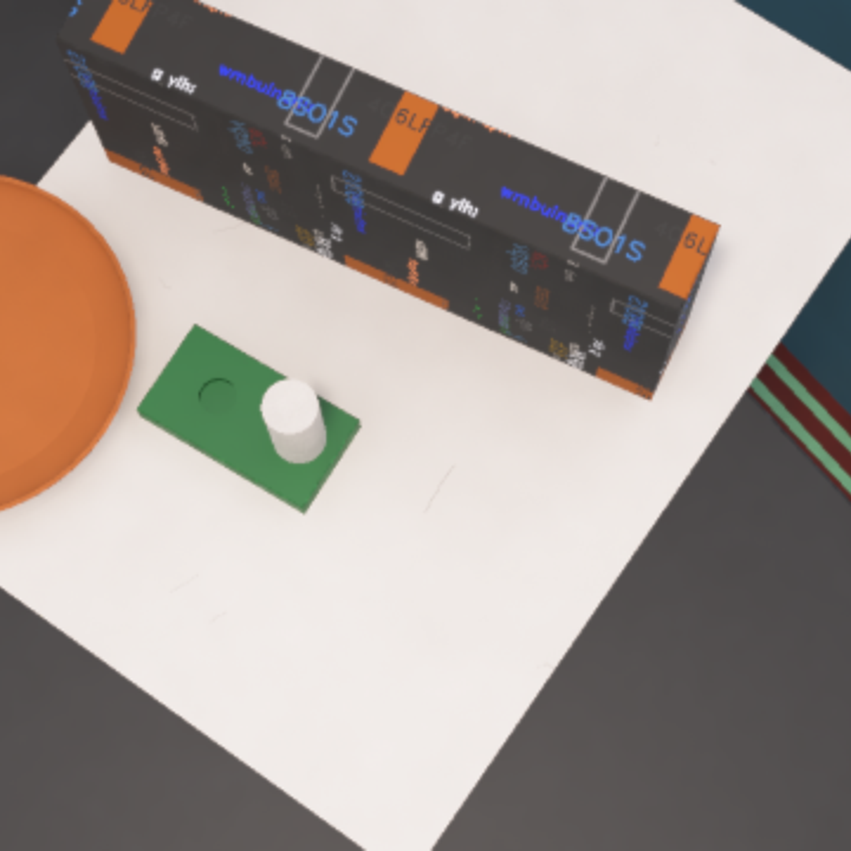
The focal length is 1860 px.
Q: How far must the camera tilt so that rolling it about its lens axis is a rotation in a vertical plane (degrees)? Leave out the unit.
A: 74
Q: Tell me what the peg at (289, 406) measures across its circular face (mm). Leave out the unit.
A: 21
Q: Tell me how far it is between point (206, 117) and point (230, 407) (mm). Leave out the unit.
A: 123
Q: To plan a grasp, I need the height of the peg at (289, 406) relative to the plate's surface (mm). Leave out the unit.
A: 43
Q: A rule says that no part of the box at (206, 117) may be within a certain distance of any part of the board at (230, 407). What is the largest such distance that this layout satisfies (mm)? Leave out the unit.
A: 51
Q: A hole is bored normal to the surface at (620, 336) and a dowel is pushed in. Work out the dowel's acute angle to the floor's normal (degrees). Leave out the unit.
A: 90
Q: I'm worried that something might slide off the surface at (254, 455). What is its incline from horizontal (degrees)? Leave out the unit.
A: 0
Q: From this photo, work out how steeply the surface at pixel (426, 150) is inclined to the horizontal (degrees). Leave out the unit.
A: 0
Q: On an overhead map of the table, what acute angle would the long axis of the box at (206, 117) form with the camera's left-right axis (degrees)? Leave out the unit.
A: 25
